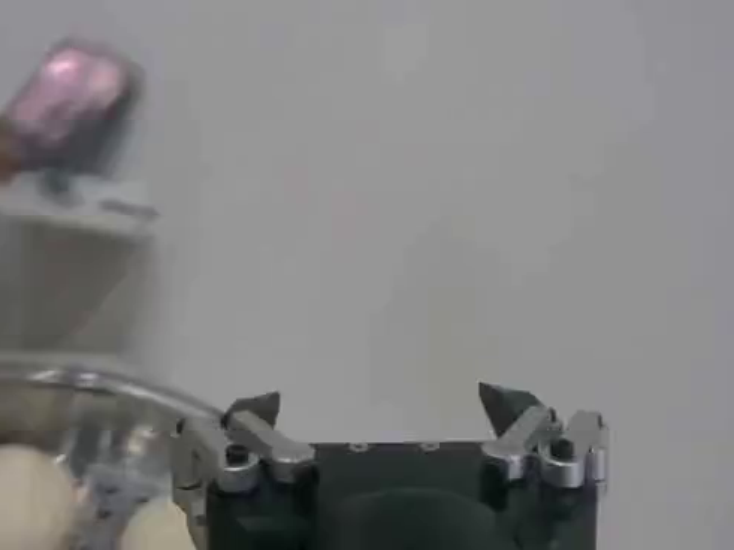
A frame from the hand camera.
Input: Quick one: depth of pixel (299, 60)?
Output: approximately 72.5 cm
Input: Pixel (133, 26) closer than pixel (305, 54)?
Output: no
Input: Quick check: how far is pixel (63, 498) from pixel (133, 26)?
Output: approximately 103.6 cm
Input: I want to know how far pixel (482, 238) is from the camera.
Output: approximately 50.4 cm
